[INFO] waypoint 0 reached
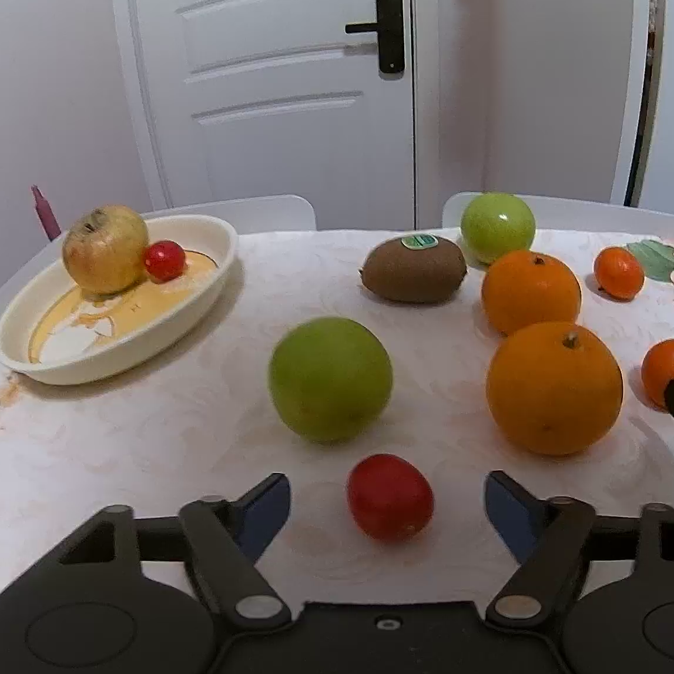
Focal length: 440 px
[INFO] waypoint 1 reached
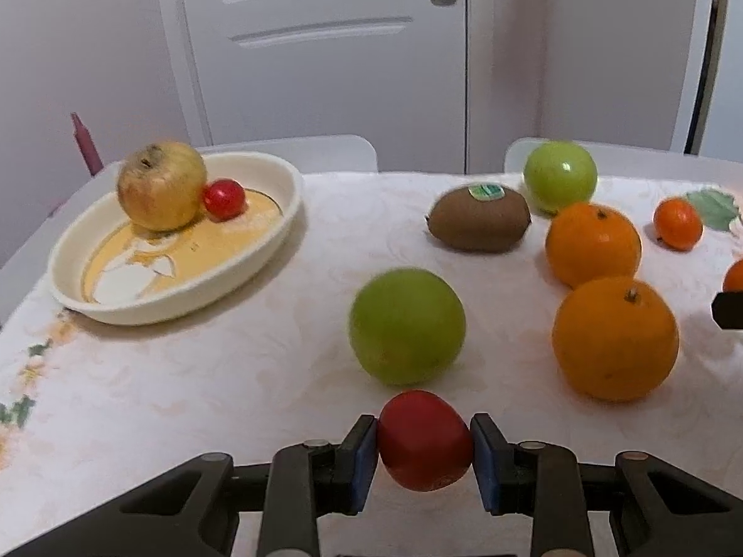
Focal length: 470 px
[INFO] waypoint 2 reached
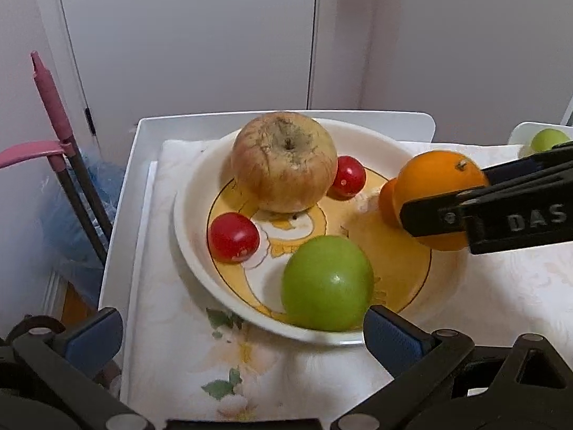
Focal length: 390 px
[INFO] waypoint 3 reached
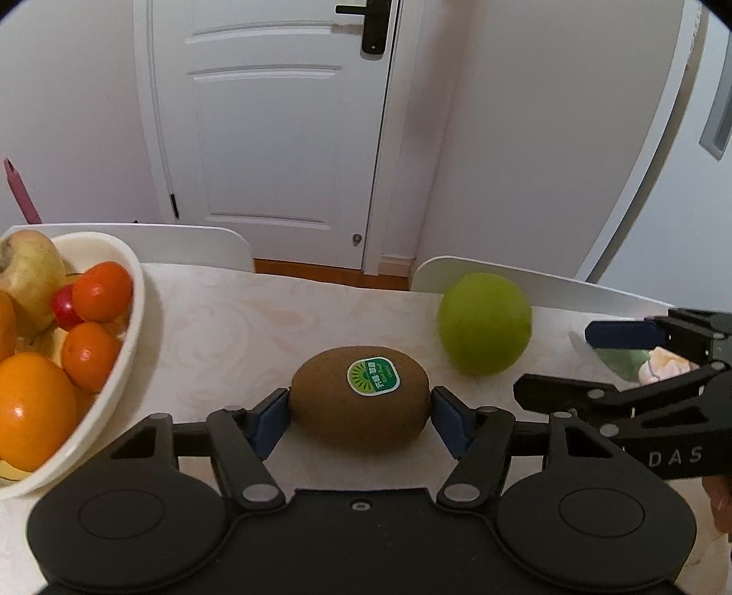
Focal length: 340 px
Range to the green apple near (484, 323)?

About 162 millimeters

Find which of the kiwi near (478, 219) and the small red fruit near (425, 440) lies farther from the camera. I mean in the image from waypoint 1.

The kiwi

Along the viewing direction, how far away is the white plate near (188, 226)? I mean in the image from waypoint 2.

About 248 millimeters

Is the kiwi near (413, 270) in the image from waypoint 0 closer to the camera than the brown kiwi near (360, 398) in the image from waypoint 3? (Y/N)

N

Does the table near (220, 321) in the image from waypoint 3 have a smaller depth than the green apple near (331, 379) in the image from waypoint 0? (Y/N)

N

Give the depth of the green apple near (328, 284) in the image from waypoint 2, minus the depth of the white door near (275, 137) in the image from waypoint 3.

-763 millimeters

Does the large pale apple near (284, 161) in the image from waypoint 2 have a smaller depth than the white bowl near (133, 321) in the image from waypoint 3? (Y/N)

N

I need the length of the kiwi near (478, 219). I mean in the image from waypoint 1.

About 66 millimeters

